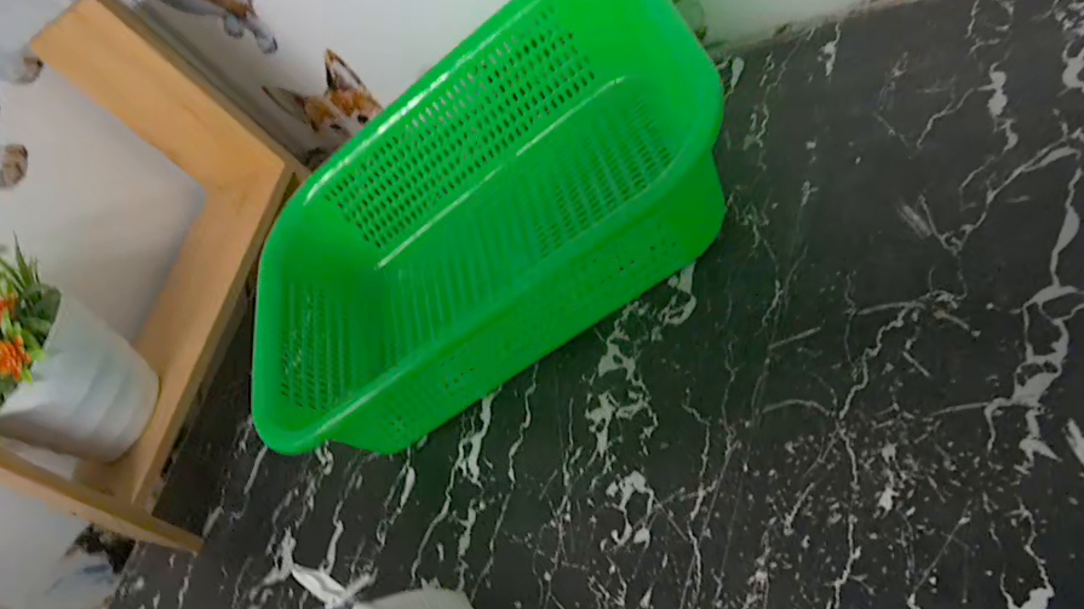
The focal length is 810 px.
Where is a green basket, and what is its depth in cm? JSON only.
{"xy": [521, 193], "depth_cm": 67.5}
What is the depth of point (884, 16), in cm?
52.6
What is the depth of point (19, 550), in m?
0.792
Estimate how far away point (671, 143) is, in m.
0.585
